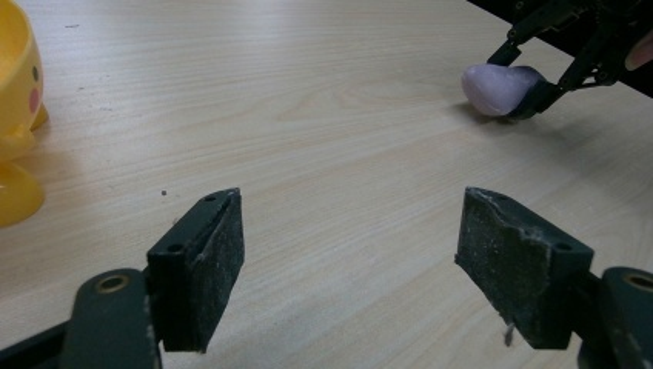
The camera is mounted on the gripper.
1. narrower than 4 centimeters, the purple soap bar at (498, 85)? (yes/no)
No.
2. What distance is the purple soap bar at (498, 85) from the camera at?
I'd say 0.273 meters.
